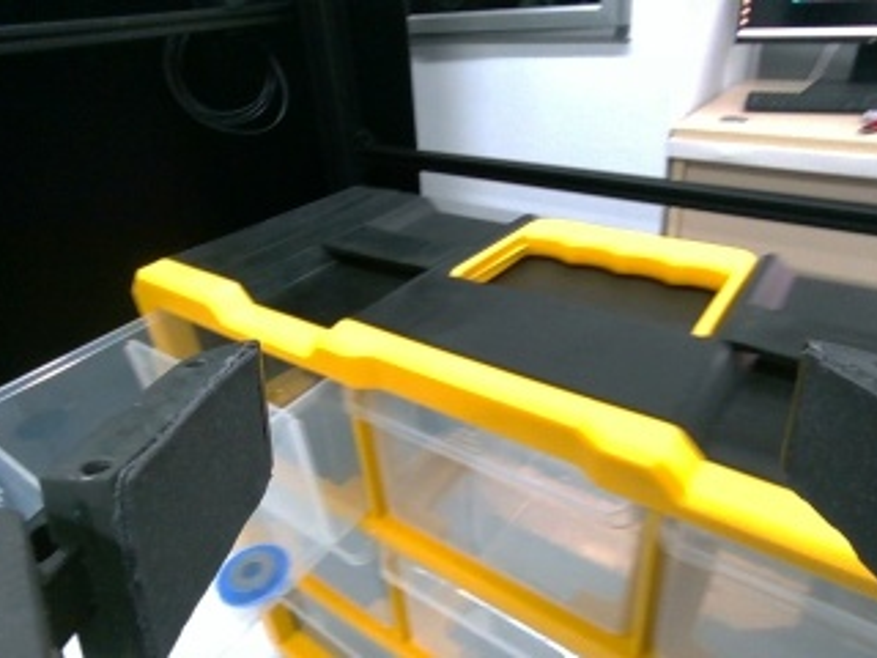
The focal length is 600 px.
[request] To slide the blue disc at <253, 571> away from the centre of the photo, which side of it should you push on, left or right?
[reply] right
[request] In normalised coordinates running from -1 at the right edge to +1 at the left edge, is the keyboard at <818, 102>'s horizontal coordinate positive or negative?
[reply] negative
